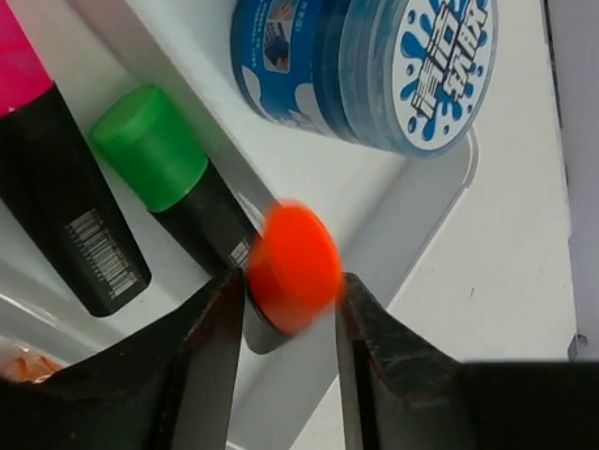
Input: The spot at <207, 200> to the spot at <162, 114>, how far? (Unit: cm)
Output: 3.4
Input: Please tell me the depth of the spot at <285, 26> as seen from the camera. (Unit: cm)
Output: 16.2
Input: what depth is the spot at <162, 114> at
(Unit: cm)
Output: 15.5
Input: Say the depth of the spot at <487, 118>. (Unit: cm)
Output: 35.5
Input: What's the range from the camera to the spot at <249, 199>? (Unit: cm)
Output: 19.8
